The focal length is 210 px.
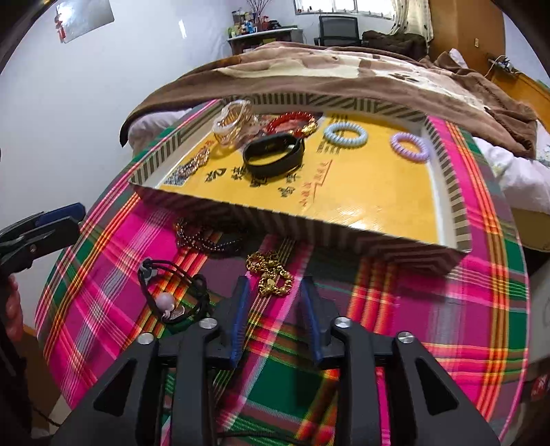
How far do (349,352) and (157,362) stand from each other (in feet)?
0.236

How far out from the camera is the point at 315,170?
20.0 centimetres

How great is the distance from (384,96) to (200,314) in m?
0.610

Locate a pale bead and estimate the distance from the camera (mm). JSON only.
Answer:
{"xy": [165, 302], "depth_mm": 132}

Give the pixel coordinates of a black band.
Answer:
(273,154)

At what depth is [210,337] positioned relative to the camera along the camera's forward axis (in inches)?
2.84

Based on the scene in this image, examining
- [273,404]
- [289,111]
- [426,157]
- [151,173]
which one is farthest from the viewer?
[289,111]

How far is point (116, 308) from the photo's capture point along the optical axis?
14.5 centimetres

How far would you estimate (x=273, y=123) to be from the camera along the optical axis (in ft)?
0.861

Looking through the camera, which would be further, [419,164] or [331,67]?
[331,67]

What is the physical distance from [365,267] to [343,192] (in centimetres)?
7.2

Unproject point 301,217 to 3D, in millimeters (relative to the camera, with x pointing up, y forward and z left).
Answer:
(8, 128, -17)

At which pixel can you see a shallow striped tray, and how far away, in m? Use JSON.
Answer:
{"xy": [240, 212], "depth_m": 0.150}

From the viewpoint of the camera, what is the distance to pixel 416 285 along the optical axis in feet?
0.398

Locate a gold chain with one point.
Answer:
[271,274]

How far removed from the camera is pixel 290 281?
140 millimetres

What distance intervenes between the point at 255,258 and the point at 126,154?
4.866ft

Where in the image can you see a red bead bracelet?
(293, 122)

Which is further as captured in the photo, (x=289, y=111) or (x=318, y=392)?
(x=289, y=111)

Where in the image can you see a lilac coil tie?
(411, 146)

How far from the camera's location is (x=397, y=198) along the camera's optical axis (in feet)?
0.543

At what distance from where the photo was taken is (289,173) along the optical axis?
20.2cm

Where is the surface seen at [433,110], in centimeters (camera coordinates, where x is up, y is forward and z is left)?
(33.7, 39.6, -45.1)
